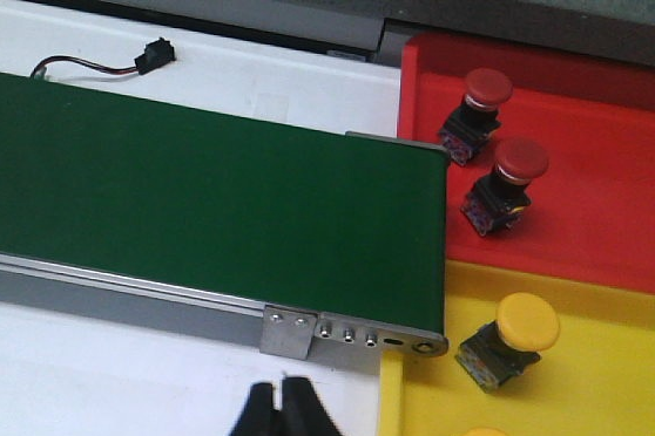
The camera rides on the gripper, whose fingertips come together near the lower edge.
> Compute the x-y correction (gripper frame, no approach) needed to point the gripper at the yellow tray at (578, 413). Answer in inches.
right by 8.0, down by 6.4
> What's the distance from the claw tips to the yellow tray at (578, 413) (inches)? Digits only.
14.0
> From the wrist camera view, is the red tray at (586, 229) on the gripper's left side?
Nope.
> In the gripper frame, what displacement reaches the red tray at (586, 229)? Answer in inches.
right by 9.9, down by 2.7, forward by 14.4
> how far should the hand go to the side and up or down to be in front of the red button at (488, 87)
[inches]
right by 6.3, up by 1.7
